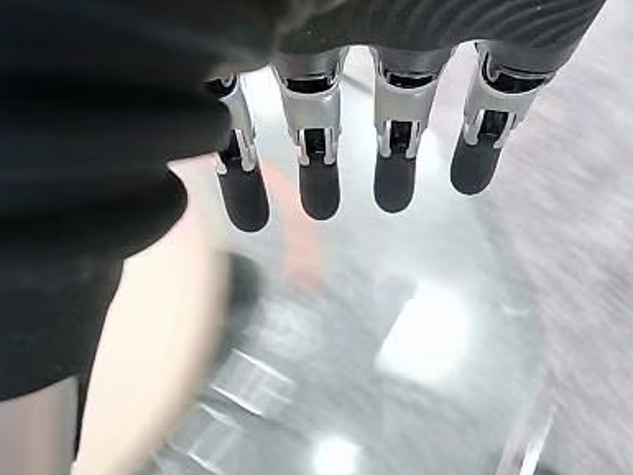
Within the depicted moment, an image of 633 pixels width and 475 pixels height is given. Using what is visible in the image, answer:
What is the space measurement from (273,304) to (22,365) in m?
0.588

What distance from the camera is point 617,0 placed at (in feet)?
2.496

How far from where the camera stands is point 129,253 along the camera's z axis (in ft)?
0.207

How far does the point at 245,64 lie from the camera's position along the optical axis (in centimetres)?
6.9

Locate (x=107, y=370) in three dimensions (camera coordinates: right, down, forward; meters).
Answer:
(-0.094, 0.060, 0.232)

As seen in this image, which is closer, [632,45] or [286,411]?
[286,411]

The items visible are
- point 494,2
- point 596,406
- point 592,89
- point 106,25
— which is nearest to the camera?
point 106,25

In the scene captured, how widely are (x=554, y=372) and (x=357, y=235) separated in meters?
0.296

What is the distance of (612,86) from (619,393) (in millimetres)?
410

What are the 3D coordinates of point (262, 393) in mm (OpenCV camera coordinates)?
(-67, 189, 609)

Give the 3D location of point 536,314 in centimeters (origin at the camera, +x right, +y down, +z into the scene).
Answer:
(27.2, 9.5, 62.2)

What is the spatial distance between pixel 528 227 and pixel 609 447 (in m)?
0.285

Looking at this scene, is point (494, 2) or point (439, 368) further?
point (439, 368)

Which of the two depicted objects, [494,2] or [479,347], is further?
[479,347]

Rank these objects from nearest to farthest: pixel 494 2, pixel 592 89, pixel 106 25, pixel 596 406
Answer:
pixel 106 25 < pixel 494 2 < pixel 596 406 < pixel 592 89

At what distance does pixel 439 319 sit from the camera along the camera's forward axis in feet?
2.055

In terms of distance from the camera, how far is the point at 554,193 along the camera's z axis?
673 mm

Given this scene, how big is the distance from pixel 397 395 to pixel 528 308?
197mm

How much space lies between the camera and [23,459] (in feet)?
0.239

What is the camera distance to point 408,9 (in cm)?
8.3

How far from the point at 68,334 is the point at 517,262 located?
2.121 ft

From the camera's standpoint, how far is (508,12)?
8.6 cm

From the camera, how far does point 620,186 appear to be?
0.673m
